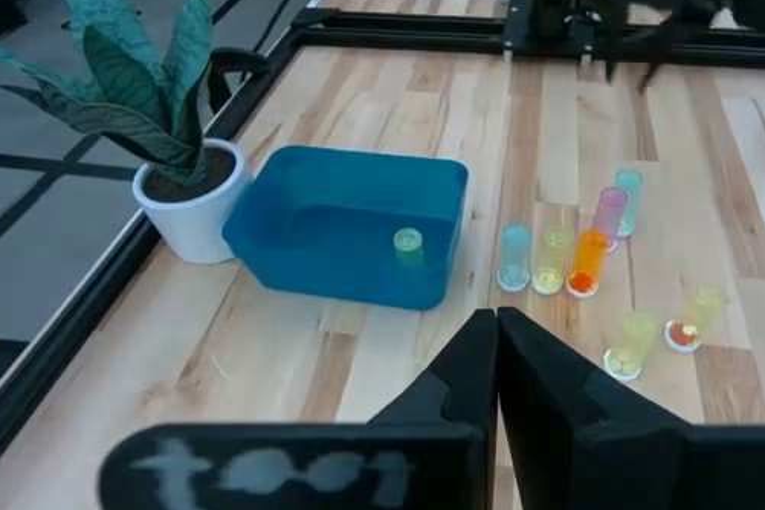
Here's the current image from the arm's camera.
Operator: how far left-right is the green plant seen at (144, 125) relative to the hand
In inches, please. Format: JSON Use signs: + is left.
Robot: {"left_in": 9.1}
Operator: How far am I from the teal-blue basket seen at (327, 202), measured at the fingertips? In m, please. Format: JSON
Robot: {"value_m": 0.414}
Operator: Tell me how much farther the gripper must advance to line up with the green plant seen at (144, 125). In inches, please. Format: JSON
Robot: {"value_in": 10.1}
